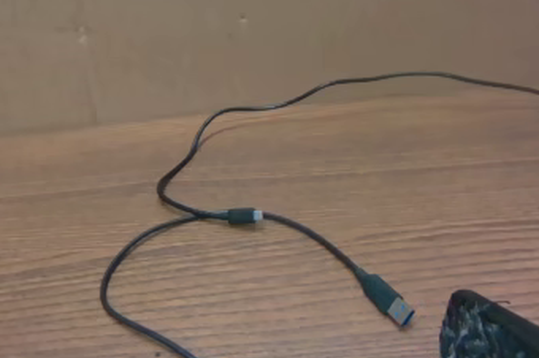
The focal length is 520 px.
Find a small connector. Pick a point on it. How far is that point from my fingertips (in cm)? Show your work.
Where the fingertips would meet: at (192, 314), depth ≈ 9.5 cm
Small connector: at (382, 295), depth ≈ 32.9 cm
Forward = object depth - fingertip depth = 32.9 - 9.5 = 23.4 cm
Right of the fingertips ≈ 12.2 cm
Down from the fingertips ≈ 7.4 cm
Distance = sqrt(forward^2 + right^2 + down^2) = sqrt(23.4^2 + 12.2^2 + 7.4^2) = 27.4 cm
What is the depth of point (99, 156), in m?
0.577
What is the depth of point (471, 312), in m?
0.086
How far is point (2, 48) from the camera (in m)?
0.629
